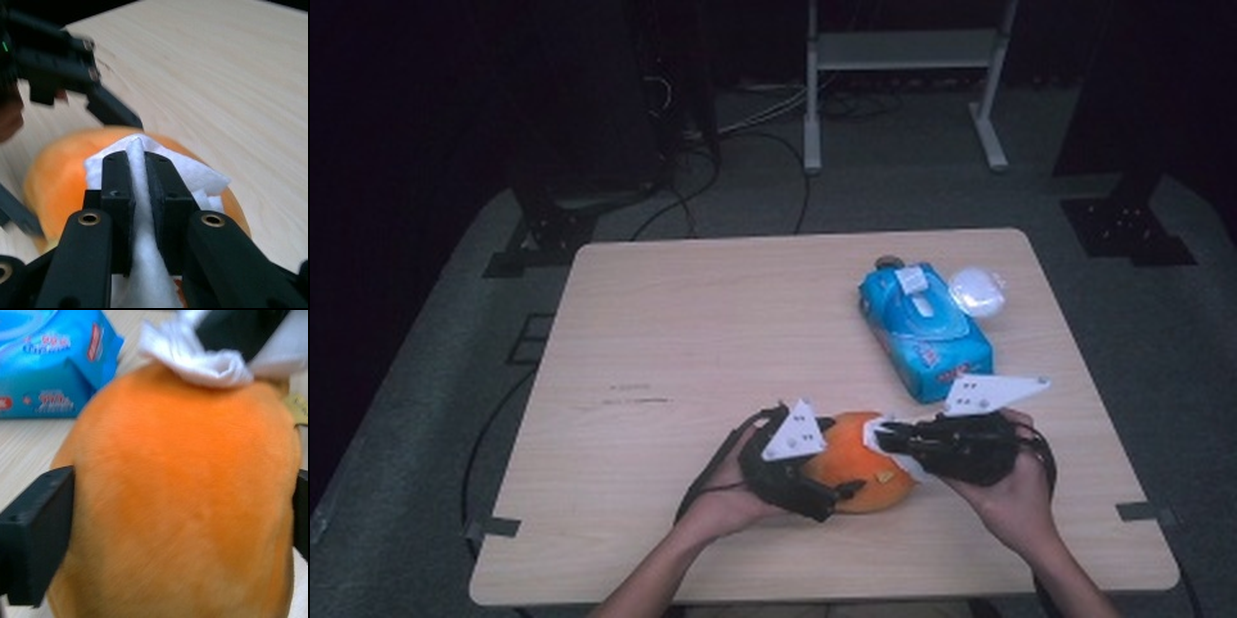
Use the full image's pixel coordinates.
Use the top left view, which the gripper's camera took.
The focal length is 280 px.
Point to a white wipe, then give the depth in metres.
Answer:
(142, 193), 0.097 metres

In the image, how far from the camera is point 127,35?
47.3 cm

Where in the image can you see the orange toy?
(55,173)

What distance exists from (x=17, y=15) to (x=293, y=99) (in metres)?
0.301

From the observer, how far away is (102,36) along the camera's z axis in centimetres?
47.5

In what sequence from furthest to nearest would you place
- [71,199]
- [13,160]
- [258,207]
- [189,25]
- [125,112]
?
1. [189,25]
2. [13,160]
3. [258,207]
4. [125,112]
5. [71,199]

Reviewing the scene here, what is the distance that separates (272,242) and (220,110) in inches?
6.17

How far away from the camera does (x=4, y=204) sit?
12.3 cm

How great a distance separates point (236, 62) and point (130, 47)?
0.522ft

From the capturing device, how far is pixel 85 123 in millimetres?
317

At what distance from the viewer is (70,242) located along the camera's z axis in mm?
59

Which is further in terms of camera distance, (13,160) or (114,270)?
(13,160)

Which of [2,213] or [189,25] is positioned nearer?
[2,213]

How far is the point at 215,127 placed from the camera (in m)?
0.310

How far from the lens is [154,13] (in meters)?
0.533

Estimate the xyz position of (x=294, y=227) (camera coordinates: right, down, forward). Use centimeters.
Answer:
(10.5, 5.6, 23.2)

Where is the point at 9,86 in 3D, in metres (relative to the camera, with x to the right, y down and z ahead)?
(-0.093, -0.044, 0.168)

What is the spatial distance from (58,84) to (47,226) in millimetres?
92

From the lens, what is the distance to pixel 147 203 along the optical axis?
3.68 inches
